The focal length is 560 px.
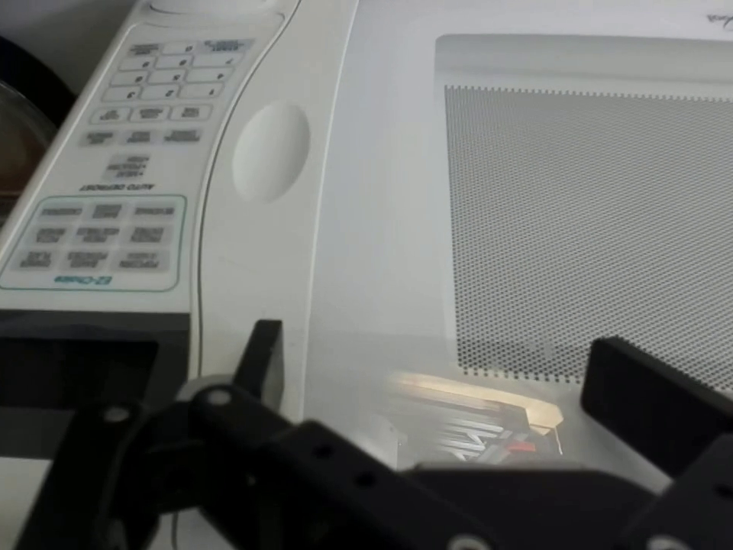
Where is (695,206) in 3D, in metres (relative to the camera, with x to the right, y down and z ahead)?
(0.140, -0.029, 0.251)

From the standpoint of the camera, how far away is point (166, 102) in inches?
9.65

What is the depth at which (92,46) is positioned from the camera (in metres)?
0.36

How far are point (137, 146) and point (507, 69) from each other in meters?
0.19

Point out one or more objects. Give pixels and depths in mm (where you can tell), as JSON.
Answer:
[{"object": "door", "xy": [383, 213]}, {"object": "control panel", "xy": [138, 137], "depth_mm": 232}]

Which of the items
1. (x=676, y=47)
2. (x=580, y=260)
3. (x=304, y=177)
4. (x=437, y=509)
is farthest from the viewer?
(x=676, y=47)

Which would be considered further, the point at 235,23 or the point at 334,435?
the point at 235,23

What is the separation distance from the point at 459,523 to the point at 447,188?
0.20m

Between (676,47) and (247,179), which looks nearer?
(247,179)

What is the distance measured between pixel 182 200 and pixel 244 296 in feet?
0.18

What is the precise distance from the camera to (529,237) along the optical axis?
241 mm

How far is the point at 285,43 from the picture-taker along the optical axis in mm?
267

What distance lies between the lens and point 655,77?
0.971 feet

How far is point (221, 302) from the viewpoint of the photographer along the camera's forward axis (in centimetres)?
18.1

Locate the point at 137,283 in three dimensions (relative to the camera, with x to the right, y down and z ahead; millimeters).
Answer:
(-78, 3, 187)

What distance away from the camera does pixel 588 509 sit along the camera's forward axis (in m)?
0.09

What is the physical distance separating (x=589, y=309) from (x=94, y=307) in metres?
0.18

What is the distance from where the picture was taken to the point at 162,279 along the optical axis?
187 millimetres
